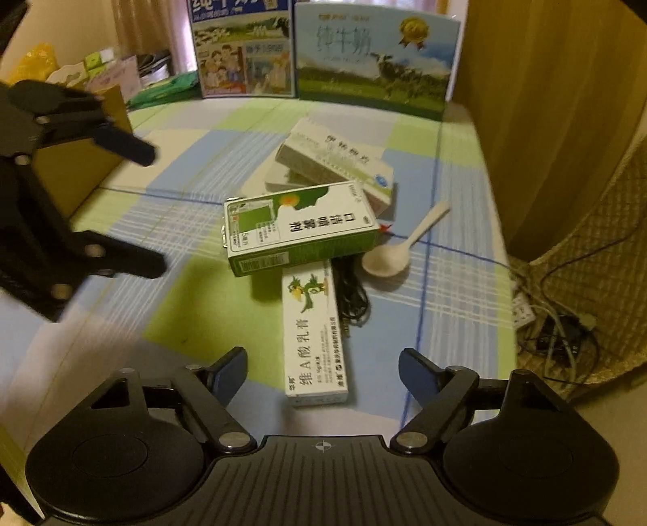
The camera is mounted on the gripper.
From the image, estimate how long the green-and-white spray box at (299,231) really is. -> Estimated 11.8 cm.
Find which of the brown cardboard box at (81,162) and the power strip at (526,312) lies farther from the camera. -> Looks like the power strip.
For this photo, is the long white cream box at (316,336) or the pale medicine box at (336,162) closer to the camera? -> That's the long white cream box.
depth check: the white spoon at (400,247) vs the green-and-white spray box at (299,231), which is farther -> It would be the white spoon.
